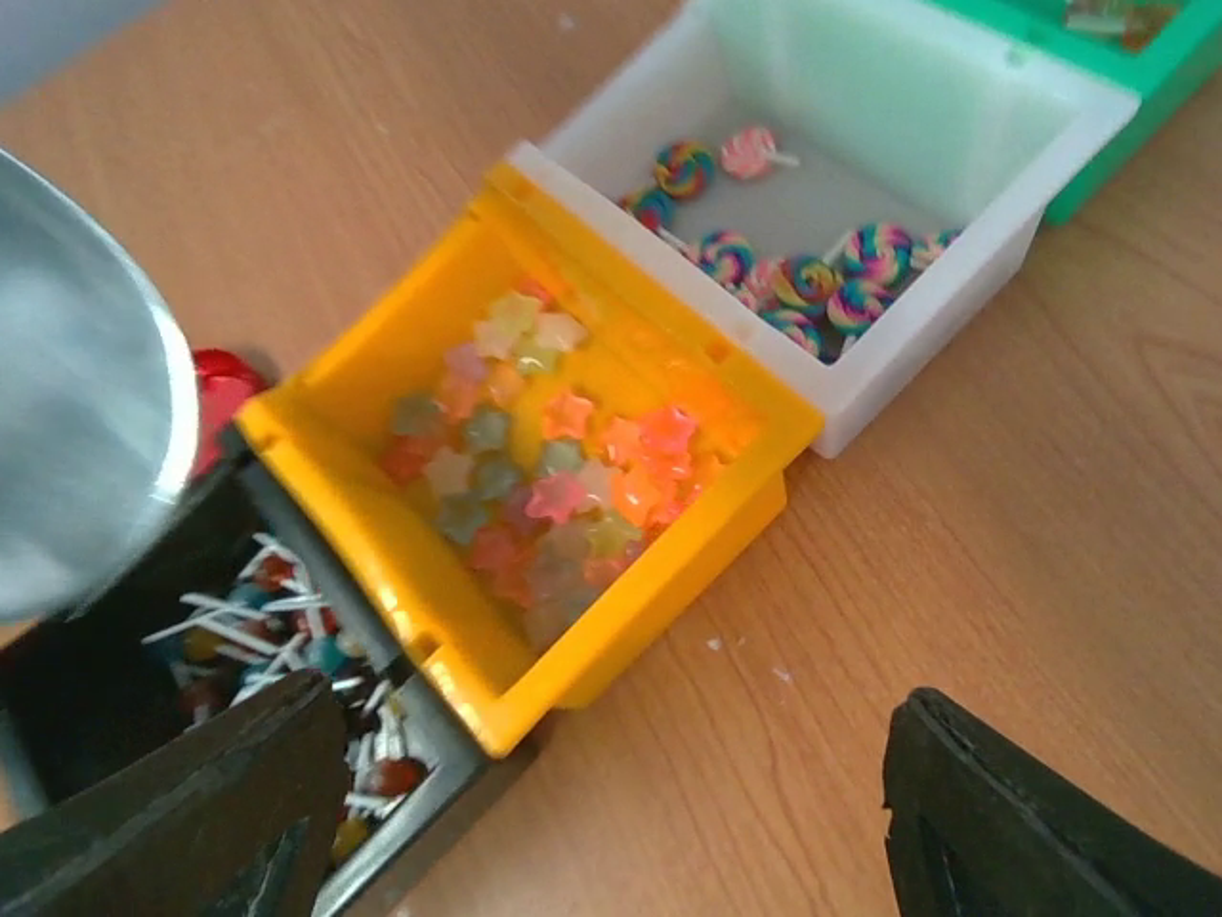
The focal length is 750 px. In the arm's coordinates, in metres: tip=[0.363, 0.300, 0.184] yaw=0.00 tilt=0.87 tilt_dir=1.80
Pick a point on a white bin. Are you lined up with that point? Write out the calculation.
White bin: at (955, 172)
Going straight down, the gripper lands at: (750, 752)
Offset right in the picture ≈ 0.086 m
Offset up in the picture ≈ 0.194 m
Picture right, in the arm's axes = (cos(yaw), sin(yaw)) = (cos(0.00), sin(0.00)) = (1.000, 0.000)
Picture up, in the arm's axes = (-sin(yaw), cos(yaw)) = (0.000, 1.000)
Move = offset right × picture right + offset up × picture up = 0.086 × (1.000, 0.000) + 0.194 × (0.000, 1.000) = (0.086, 0.194) m
New position = tip + move = (0.363, 0.300) + (0.086, 0.194) = (0.449, 0.494) m
Length of the move = √(0.086² + 0.194²) = 0.212 m
Lined up (within 0.02 m)? 0.212 ≥ 0.02, so no
